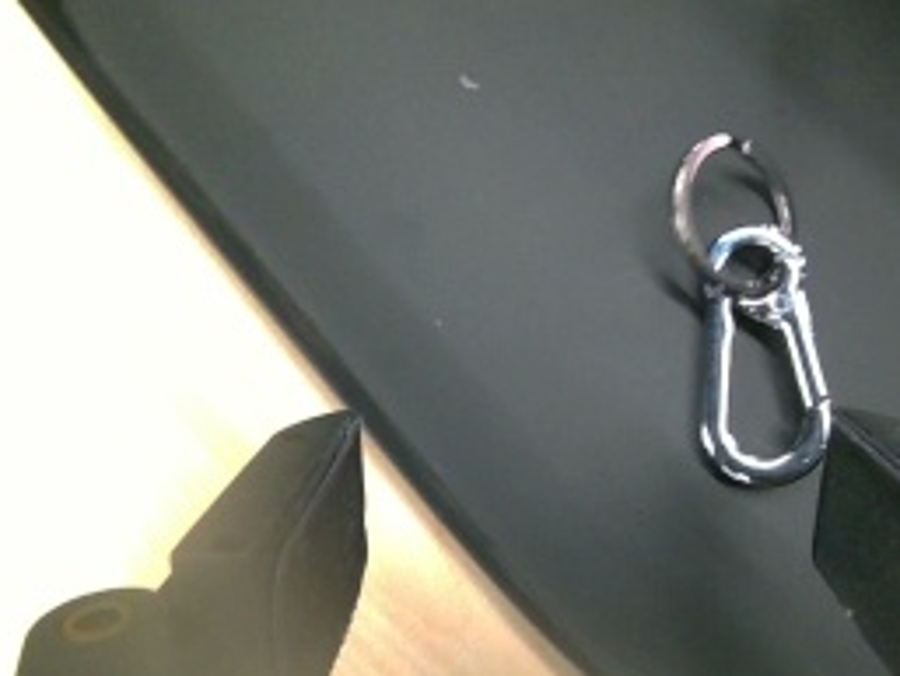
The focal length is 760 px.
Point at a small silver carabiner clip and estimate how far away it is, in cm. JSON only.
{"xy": [765, 299], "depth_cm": 14.5}
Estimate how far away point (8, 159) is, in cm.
16.3
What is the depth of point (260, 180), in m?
0.157
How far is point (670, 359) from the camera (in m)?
0.149
